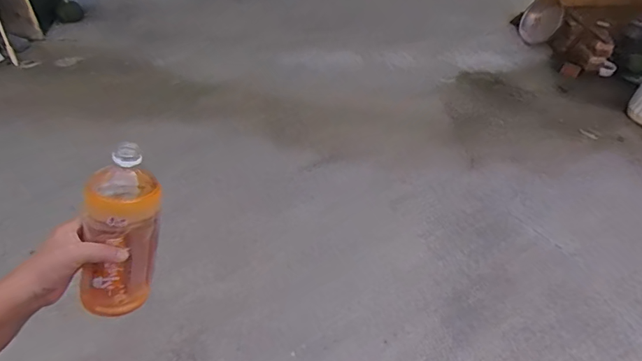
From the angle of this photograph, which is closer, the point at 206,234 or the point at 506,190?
the point at 206,234

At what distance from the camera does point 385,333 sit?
141.5 centimetres

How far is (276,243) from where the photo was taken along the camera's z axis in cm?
166.3

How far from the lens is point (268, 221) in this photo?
1.74m

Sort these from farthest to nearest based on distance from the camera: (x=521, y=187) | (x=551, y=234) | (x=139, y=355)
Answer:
(x=521, y=187) > (x=551, y=234) > (x=139, y=355)

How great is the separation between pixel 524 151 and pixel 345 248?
119.5 centimetres

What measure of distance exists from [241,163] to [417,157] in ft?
2.85

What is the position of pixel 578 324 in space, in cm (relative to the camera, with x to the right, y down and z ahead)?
(92.8, 51.9, 150.2)

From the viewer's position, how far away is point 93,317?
137.0cm

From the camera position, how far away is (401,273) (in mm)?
1596

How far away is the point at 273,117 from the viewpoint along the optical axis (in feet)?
7.12

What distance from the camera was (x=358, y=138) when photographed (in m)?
2.10

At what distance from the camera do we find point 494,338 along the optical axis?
4.715 feet

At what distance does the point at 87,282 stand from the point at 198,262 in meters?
1.16

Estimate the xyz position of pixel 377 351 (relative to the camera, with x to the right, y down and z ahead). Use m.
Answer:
(0.187, 0.565, 1.358)

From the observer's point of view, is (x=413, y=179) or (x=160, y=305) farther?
(x=413, y=179)

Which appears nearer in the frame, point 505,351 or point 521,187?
point 505,351

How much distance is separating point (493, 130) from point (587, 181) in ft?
1.72

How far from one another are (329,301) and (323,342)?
0.534ft

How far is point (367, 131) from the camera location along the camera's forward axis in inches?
84.15

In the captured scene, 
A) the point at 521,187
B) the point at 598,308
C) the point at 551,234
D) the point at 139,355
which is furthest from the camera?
the point at 521,187

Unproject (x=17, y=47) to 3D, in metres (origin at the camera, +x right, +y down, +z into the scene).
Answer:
(-1.724, -0.752, 2.235)

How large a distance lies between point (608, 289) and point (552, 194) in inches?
19.76
